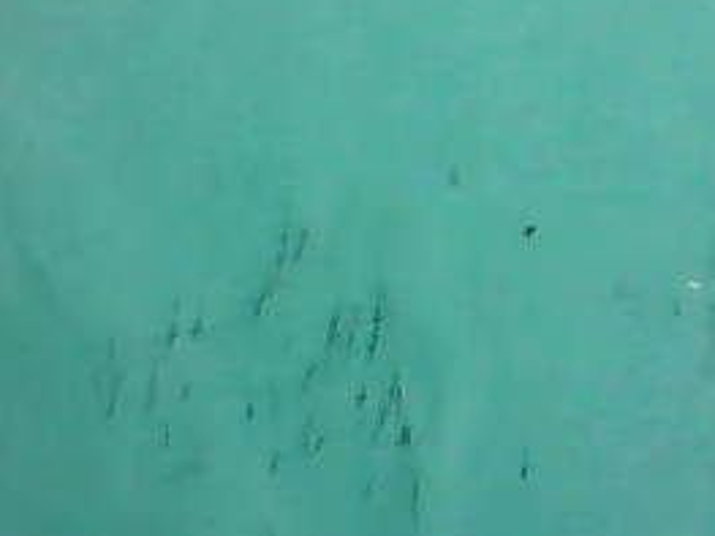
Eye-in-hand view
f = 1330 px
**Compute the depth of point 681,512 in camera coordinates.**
0.233m

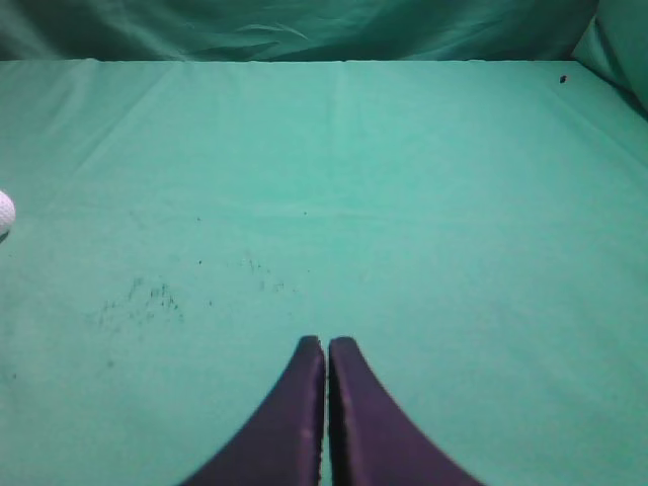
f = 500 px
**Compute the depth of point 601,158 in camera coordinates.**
0.444m

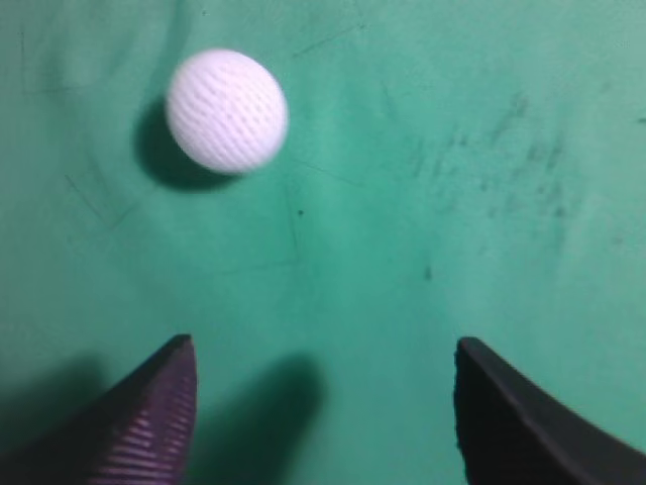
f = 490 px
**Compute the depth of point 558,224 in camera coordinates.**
0.182m

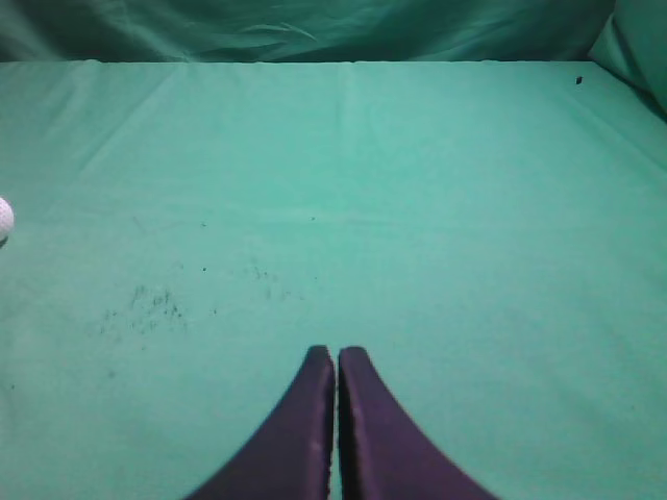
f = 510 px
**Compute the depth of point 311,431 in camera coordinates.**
0.079m

